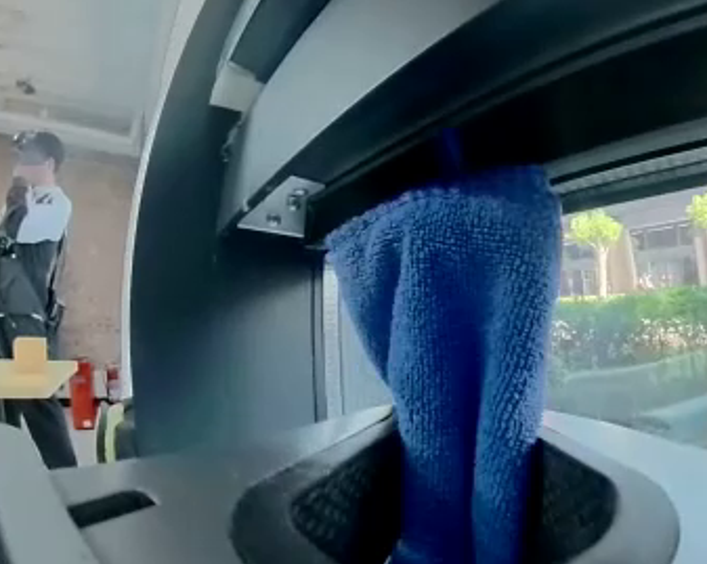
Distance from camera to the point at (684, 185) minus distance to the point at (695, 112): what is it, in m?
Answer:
The point at (684, 185) is 0.026 m farther back.
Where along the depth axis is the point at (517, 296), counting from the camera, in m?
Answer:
It's 0.066 m away.
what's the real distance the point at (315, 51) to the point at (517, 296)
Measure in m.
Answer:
Just about 0.104 m.
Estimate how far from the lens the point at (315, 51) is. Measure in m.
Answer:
I'd say 0.098 m.
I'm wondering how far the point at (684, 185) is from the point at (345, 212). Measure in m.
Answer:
Just about 0.164 m.
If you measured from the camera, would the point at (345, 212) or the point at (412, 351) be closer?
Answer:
The closer one is the point at (412, 351).
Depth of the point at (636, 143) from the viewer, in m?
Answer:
Estimated at 0.060 m.
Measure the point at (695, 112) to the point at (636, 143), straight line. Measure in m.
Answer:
roughly 0.019 m
